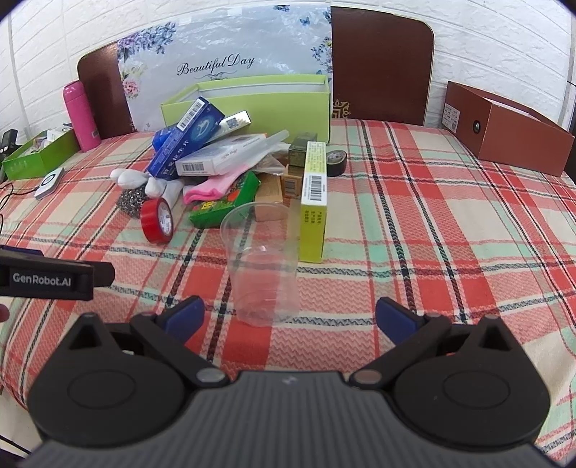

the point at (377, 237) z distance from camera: 26.6 cm
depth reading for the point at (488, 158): 37.6 cm
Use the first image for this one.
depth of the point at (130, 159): 42.9 cm
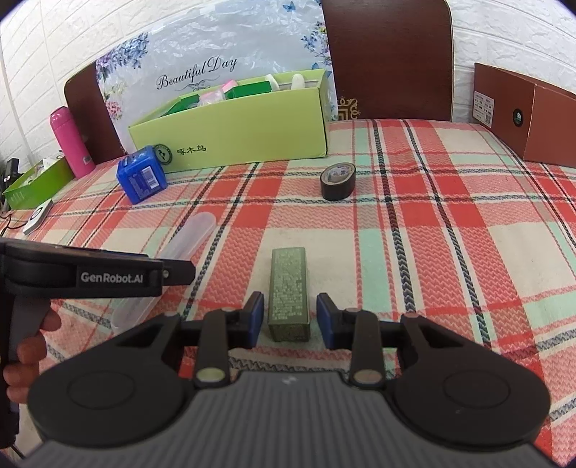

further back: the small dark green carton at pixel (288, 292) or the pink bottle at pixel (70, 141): The pink bottle
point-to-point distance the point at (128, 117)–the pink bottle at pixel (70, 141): 18.6 cm
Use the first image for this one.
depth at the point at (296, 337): 18.9 cm
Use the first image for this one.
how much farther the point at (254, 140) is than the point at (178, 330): 23.4 cm
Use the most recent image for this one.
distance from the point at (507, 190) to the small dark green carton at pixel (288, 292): 26.4 cm
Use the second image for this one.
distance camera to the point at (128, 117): 46.9 cm
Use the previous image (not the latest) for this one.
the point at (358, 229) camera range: 27.5 cm
